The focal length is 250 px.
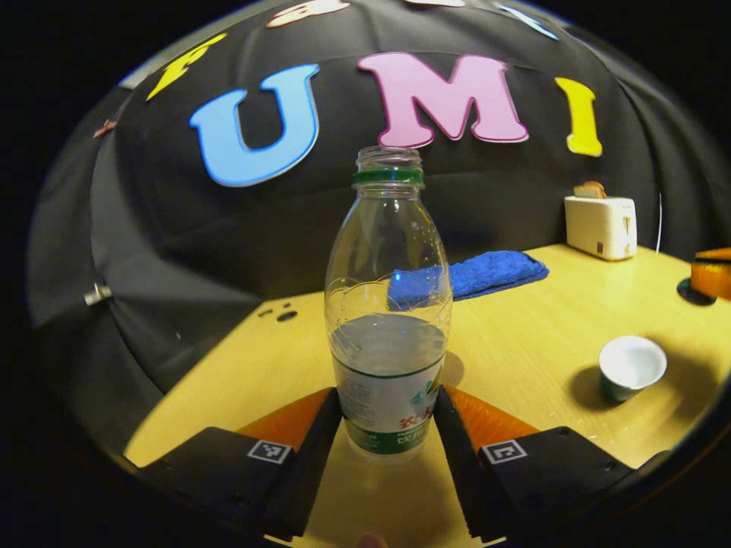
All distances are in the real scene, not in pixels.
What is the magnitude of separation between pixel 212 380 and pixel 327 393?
0.334 meters

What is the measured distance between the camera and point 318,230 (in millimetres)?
530

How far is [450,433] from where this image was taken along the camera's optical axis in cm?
9.0

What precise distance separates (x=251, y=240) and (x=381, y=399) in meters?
0.537

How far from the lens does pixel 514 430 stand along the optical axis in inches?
2.92

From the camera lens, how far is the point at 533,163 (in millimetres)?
437

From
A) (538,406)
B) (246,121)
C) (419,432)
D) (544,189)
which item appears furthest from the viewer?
(544,189)

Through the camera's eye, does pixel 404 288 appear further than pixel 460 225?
No

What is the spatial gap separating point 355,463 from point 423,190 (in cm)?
52.7

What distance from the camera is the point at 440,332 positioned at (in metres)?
0.103

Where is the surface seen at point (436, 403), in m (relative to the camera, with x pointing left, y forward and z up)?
(-0.040, 0.122, -0.087)

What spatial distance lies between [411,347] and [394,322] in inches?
0.59

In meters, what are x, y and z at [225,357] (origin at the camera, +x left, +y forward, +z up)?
(0.283, 0.403, -0.181)

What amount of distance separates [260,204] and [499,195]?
54.5 cm

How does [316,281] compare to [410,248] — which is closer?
[410,248]

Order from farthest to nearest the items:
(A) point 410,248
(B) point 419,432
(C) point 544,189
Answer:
(C) point 544,189 > (B) point 419,432 > (A) point 410,248

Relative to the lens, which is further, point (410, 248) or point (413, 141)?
point (413, 141)

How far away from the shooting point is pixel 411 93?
0.367m

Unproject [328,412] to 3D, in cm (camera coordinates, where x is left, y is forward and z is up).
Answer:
(2.2, 11.3, -8.4)

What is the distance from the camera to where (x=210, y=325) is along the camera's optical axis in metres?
0.642

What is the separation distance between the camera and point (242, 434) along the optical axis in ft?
0.245

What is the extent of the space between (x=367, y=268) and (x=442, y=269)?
3.2 cm

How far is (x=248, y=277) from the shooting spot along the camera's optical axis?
587 millimetres
